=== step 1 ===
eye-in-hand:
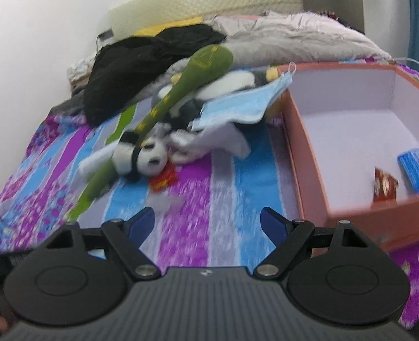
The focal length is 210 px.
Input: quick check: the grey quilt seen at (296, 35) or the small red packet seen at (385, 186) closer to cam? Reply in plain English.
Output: The small red packet is the nearer one.
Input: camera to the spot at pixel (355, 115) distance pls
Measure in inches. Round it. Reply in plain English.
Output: I'd estimate 15in.
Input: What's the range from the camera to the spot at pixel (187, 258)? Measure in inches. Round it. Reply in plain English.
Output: About 10in.
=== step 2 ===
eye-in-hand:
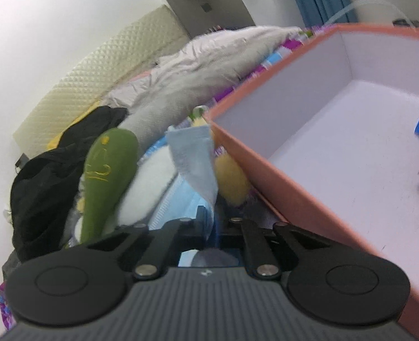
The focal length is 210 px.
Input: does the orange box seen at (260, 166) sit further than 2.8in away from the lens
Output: Yes
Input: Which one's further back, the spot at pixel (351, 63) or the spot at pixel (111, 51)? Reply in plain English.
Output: The spot at pixel (111, 51) is further away.
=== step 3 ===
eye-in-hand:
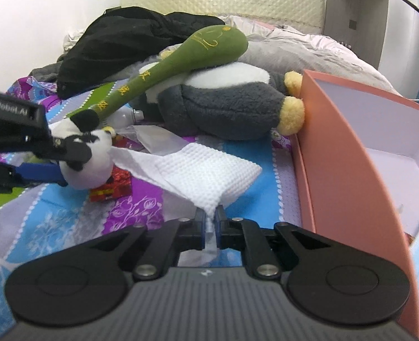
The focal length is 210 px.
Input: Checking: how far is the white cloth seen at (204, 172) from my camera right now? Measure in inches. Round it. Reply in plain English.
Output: Roughly 6in.
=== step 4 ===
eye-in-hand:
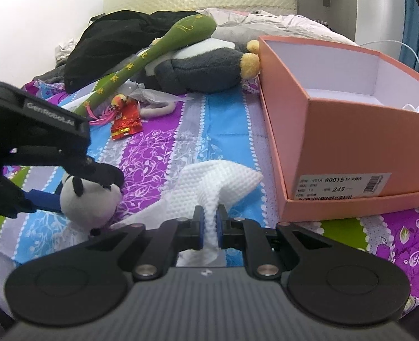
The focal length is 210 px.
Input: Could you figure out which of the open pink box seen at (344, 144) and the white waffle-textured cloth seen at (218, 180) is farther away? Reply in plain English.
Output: The farther one is the white waffle-textured cloth.
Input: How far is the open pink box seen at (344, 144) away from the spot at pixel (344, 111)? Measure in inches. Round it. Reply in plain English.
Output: About 1in, straight-line.
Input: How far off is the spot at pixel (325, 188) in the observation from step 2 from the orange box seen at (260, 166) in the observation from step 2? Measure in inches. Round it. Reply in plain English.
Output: Close to 5in.
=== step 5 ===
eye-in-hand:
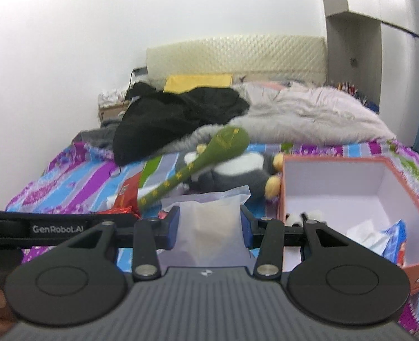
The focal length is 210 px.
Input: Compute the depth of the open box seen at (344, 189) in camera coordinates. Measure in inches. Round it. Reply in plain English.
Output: It's about 19in away.
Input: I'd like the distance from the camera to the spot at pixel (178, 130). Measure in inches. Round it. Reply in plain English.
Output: Approximately 30in.
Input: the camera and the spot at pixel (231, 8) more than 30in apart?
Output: Yes
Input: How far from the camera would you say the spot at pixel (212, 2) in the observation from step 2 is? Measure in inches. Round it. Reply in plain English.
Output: 59in.
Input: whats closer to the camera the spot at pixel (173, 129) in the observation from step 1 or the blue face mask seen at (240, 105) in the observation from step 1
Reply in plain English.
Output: The blue face mask seen at (240, 105) in the observation from step 1, I think.
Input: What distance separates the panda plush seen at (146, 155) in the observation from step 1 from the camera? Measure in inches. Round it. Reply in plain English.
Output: Around 13in.
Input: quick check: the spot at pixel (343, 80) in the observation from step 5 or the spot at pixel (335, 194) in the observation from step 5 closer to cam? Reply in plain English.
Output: The spot at pixel (335, 194) in the observation from step 5 is the nearer one.
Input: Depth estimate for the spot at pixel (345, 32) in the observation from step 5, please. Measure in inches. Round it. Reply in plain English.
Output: It's about 55in away.
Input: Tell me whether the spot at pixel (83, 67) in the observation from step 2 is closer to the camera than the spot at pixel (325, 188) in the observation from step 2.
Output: No
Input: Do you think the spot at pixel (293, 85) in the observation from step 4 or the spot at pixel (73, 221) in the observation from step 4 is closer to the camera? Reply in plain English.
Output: The spot at pixel (293, 85) in the observation from step 4 is nearer the lens.
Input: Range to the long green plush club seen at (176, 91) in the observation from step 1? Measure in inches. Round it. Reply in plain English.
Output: Maybe 16in.
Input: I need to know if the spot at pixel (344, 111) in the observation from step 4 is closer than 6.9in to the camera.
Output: Yes
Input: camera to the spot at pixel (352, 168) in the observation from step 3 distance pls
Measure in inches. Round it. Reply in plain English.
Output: 4in, roughly.
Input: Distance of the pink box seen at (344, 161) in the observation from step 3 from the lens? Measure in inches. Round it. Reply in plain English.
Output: Close to 5in.
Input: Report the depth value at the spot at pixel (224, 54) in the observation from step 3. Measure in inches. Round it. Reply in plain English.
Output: Estimated at 11in.
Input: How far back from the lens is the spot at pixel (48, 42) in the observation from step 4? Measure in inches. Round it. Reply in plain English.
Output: The spot at pixel (48, 42) in the observation from step 4 sits about 45in away.
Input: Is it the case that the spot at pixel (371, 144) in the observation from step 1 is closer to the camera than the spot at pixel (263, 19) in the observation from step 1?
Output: Yes
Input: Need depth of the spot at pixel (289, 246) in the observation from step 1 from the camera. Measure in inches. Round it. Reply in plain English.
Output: Roughly 3in from the viewpoint.
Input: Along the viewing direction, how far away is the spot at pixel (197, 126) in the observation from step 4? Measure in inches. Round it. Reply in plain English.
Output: 13in from the camera.
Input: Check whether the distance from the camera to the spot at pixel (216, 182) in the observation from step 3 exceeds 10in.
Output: No
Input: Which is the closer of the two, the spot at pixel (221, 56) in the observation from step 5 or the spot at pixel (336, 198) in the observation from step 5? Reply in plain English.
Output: Closer: the spot at pixel (336, 198) in the observation from step 5
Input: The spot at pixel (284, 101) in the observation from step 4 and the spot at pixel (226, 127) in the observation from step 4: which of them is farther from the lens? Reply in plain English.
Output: Looks like the spot at pixel (226, 127) in the observation from step 4.
